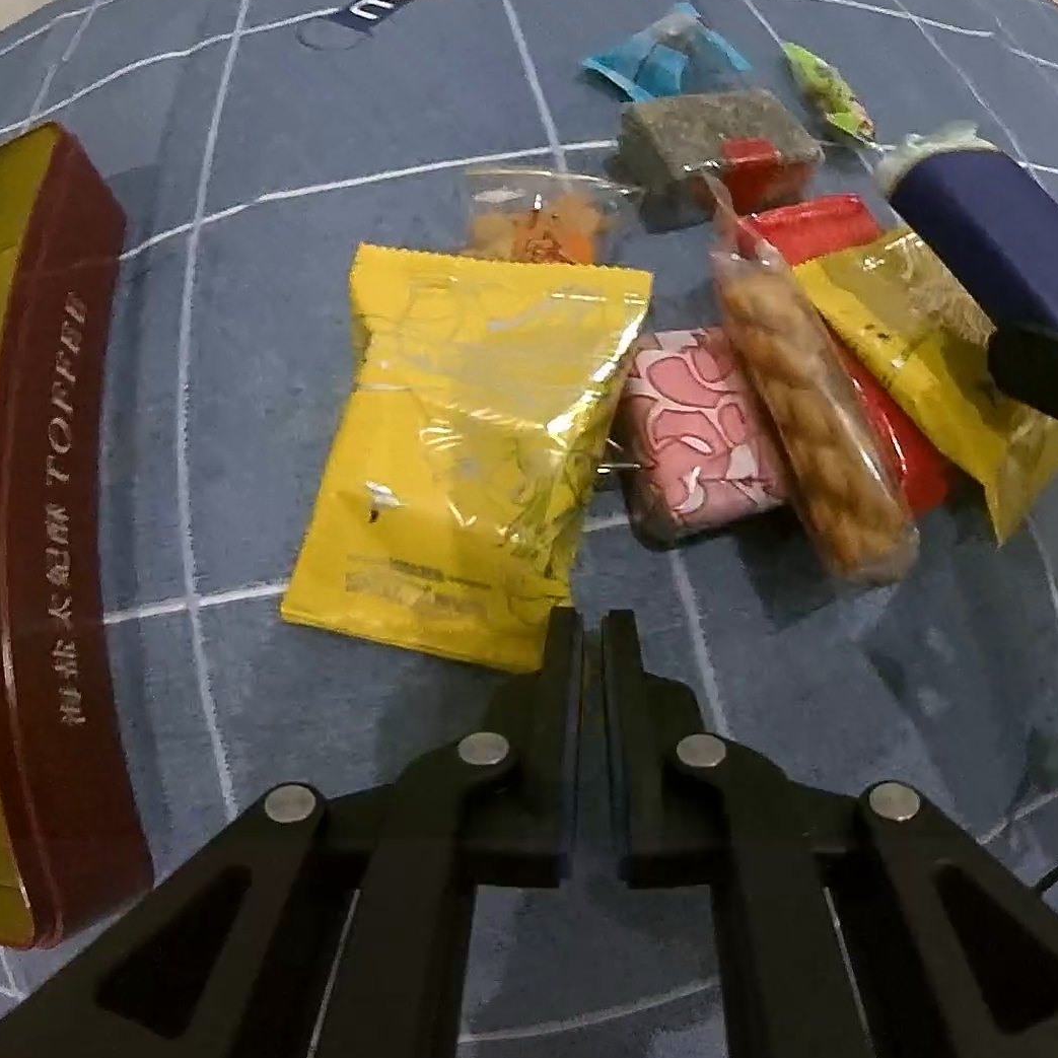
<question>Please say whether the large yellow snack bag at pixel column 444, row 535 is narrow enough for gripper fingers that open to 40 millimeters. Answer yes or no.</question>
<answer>no</answer>
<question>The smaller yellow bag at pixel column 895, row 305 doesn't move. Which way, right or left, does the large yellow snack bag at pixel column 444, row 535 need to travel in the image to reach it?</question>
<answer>right</answer>
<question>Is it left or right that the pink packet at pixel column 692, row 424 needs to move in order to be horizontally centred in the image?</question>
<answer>left</answer>
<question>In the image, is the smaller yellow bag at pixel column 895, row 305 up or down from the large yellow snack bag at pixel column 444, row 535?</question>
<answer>up</answer>
